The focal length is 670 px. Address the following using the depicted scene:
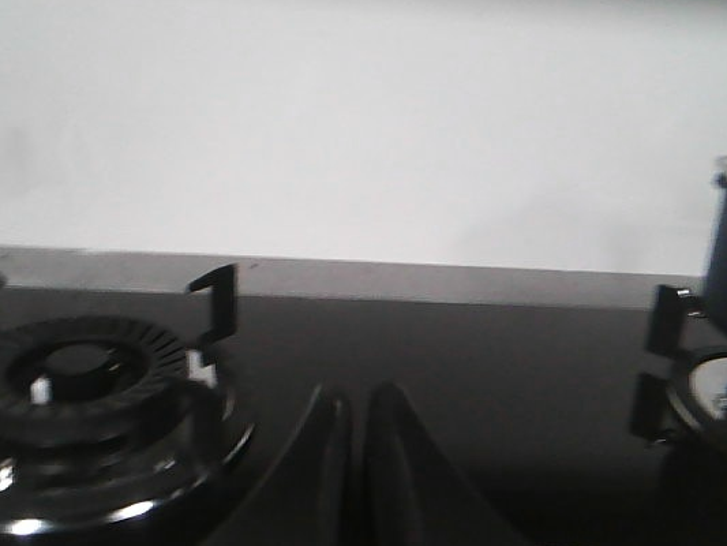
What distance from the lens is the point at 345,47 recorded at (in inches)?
21.49

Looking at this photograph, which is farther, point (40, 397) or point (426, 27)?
point (426, 27)

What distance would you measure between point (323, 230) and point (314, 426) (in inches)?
20.01

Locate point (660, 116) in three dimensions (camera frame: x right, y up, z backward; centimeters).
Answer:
(26.6, 14.0, -60.2)

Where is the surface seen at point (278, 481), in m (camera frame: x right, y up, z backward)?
(-0.010, -0.025, -0.082)

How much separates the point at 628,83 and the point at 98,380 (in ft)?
1.620

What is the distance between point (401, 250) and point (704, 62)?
0.312 m

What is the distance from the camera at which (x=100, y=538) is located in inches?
10.87

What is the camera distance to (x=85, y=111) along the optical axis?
536 millimetres

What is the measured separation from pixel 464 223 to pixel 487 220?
0.022 meters

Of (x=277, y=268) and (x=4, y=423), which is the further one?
(x=277, y=268)

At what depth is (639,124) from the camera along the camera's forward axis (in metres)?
0.603

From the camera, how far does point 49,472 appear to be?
29.5 cm

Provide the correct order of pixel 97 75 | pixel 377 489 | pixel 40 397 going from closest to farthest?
pixel 377 489 → pixel 40 397 → pixel 97 75

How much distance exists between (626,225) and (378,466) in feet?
1.979

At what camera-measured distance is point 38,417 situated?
293mm

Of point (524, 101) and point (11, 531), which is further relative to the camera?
point (524, 101)

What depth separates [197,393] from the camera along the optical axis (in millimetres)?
281

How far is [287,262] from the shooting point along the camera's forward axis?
0.596 meters

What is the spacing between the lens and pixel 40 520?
27.2 cm

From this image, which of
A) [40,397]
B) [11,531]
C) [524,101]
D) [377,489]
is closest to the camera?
[377,489]

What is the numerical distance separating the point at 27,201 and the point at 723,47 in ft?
1.999

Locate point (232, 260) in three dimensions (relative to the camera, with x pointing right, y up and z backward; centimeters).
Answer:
(-11.5, 1.1, -59.0)
